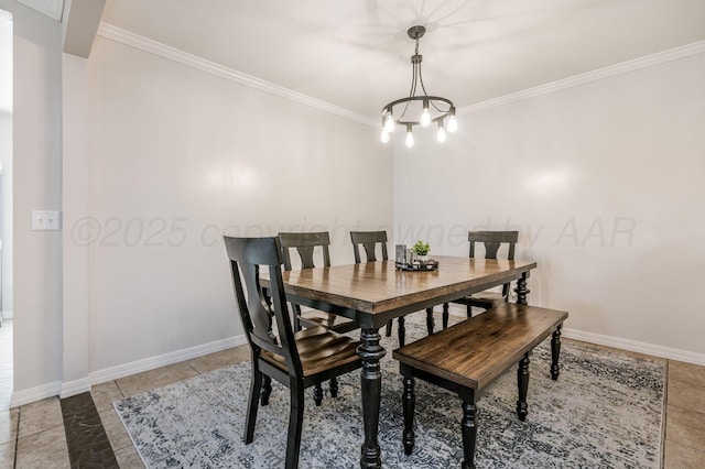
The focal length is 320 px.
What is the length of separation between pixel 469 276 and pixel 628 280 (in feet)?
6.77

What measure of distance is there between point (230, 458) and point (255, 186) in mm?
2246

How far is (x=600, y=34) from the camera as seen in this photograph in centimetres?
244

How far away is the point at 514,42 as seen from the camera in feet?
8.25

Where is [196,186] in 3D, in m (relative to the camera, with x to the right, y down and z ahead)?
(-1.32, -0.41, 2.75)

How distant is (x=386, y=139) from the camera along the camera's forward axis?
246cm

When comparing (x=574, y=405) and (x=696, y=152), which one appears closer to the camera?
(x=574, y=405)

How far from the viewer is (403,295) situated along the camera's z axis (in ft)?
4.63

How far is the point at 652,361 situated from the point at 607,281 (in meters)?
0.71

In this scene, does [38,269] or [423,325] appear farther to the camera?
[423,325]

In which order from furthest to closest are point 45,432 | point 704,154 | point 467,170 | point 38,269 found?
1. point 467,170
2. point 704,154
3. point 38,269
4. point 45,432

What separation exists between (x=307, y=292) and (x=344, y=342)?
379 mm

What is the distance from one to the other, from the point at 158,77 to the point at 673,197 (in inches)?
170

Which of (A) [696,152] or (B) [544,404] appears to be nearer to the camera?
(B) [544,404]

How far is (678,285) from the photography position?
2.70 meters

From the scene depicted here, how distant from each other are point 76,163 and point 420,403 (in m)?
2.70

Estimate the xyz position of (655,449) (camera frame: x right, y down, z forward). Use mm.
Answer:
(1487, 1055, 1589)

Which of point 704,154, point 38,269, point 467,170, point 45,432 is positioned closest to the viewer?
point 45,432

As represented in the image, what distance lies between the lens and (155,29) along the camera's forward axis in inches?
92.0

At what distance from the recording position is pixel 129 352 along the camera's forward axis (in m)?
2.42

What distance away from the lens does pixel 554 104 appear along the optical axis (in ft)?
10.8

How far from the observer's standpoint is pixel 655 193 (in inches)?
110

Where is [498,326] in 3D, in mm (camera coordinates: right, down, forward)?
(902, 568, 2004)
